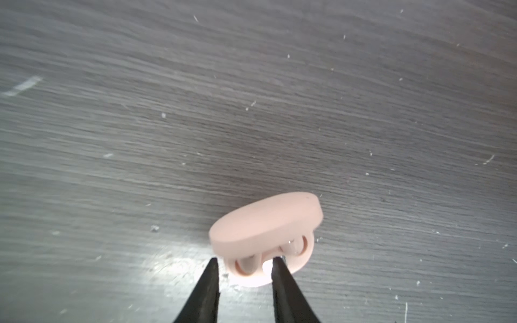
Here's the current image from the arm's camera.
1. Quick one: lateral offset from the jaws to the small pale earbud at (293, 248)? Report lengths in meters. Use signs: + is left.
-0.030
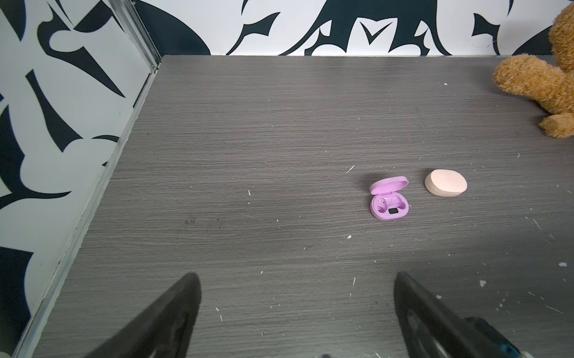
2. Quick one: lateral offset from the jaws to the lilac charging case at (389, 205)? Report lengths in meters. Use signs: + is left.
-0.157
